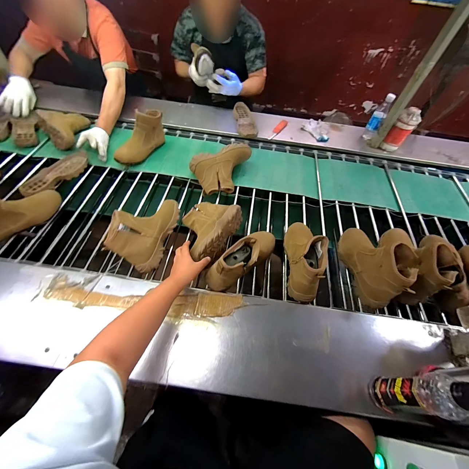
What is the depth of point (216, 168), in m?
0.90
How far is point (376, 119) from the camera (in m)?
1.09
